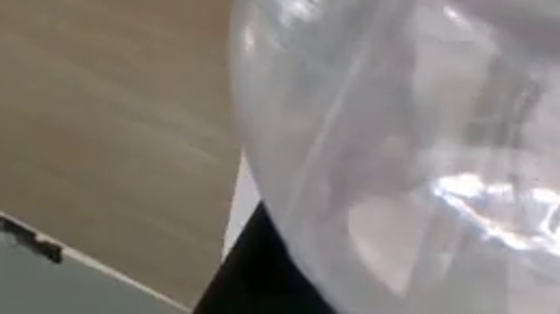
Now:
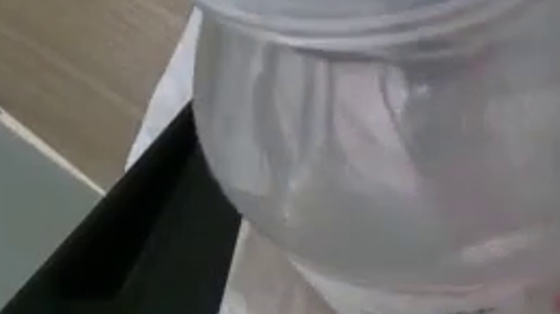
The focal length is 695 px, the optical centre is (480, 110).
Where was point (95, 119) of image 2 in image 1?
[156, 248]
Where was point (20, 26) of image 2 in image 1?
[75, 180]
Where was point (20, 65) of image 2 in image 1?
[83, 213]
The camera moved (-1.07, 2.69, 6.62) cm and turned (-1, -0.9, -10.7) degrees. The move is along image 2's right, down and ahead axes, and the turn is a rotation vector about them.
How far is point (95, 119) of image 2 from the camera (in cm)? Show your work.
In image 1: (156, 248)
Lens distortion: small
Corrected for the turn = (156, 248) rotated by (1, 0.9, 10.7) degrees = (151, 174)
Parallax in x = 151 - 95 = 56 px
Pixels from centre = 151 - 480 = -329 px
Depth = (focal length * move right - pixels from centre * move ahead) / parallax = (695 * (-1.07) - (-329) * 6.62) / 56 = (-743.65 - (-2177.98)) / 56 = 1434.33 / 56 = 25.6 cm
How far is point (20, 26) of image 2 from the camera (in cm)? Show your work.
In image 1: (75, 180)
Lens distortion: small
Corrected for the turn = (75, 180) rotated by (1, 0.9, 10.7) degrees = (85, 93)
Parallax in y = 93 - 26 = 67 px
Pixels from centre = 93 - 110 = -17 px
Depth = (focal length * move down - pixels from centre * move ahead) / parallax = (695 * 2.69 - (-17) * 6.62) / 67 = (1869.55 - (-112.54)) / 67 = 1982.09 / 67 = 29.6 cm
